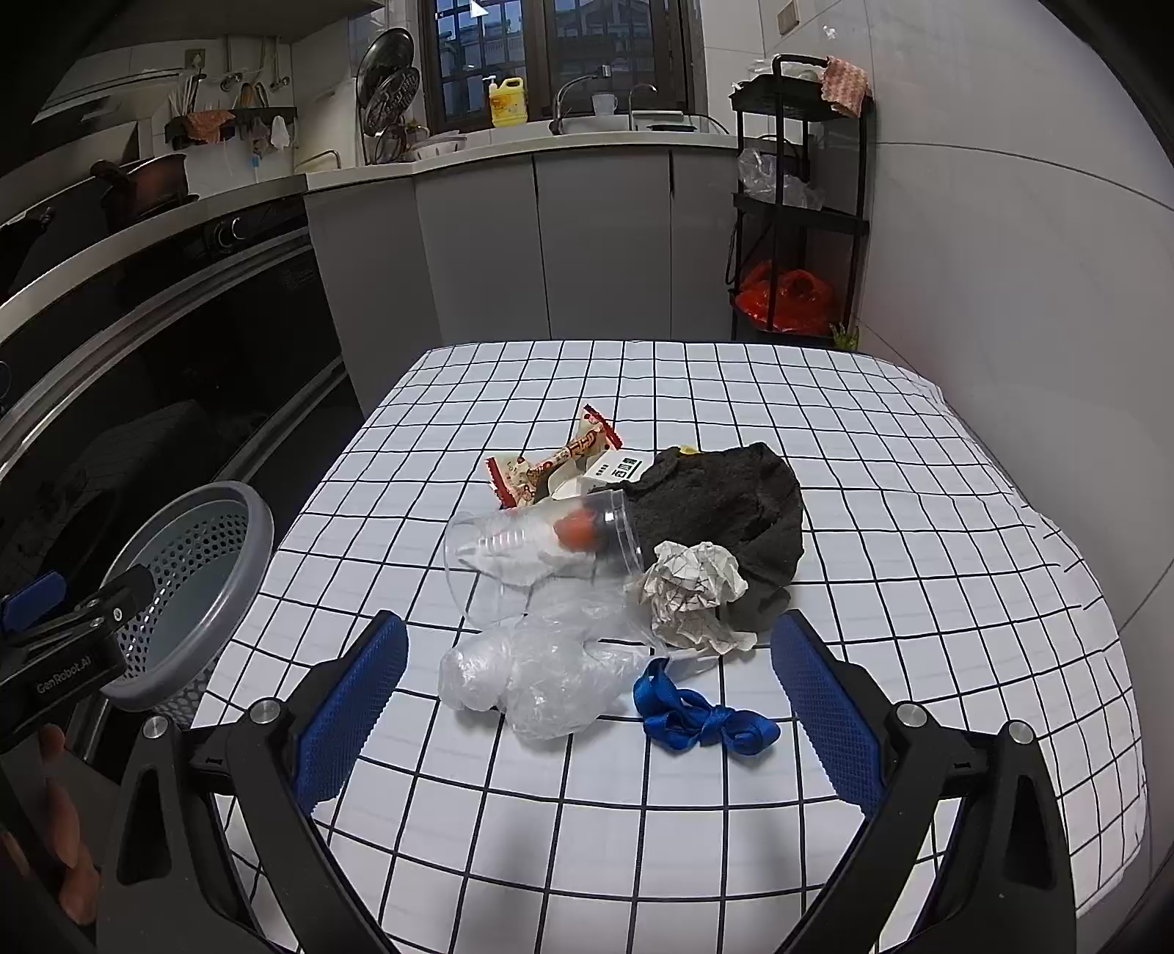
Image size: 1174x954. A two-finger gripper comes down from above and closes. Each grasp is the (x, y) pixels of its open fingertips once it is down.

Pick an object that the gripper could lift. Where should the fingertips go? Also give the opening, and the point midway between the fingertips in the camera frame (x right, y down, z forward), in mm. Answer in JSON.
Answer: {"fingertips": [[651, 760], [712, 688]], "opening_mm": 51, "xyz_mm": [47, 111, 203]}

